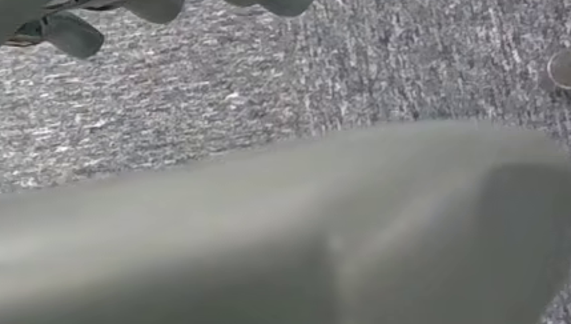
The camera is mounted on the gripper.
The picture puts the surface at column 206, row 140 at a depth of 57.6 cm.
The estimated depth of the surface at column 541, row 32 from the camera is 59.7 cm.
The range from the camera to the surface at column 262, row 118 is 58.0 cm.
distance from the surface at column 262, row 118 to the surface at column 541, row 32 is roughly 27.5 cm
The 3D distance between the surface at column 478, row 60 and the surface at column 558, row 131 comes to 9.5 cm.
